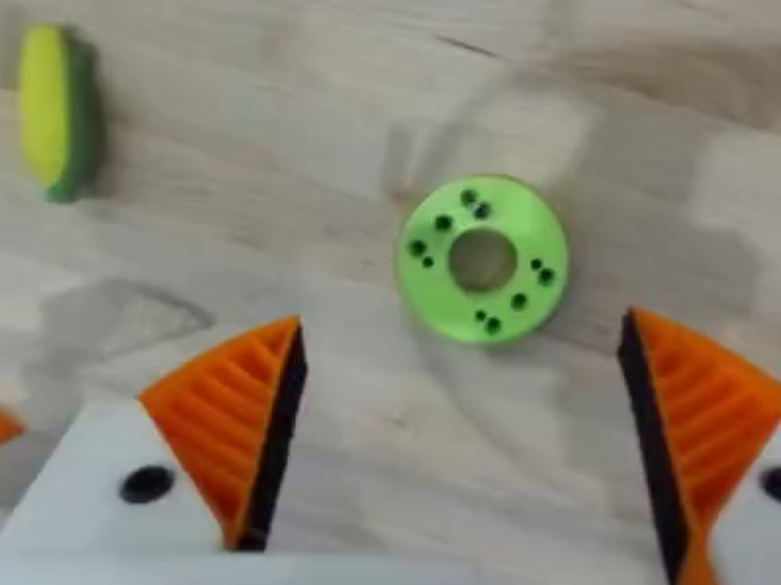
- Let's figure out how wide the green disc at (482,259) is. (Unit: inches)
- 3.5 in.
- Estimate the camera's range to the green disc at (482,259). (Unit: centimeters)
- 39.3 cm.
